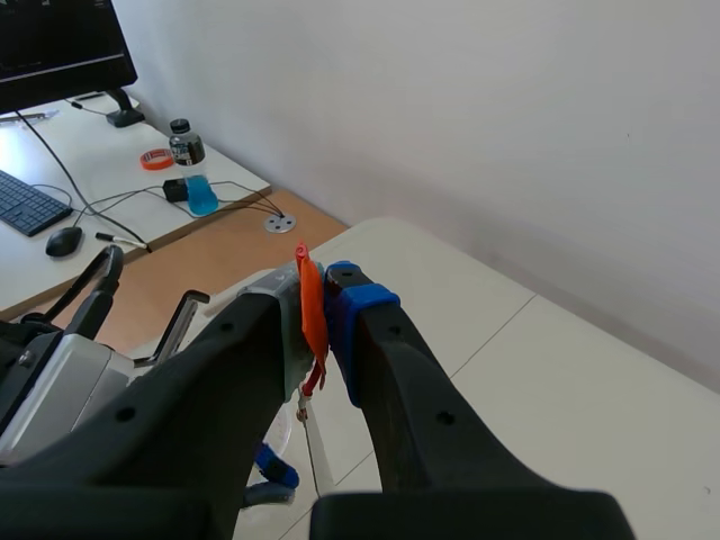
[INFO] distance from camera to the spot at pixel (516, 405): 45.2 centimeters
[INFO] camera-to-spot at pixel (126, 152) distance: 128.0 centimeters
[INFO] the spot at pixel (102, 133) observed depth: 137.4 centimeters
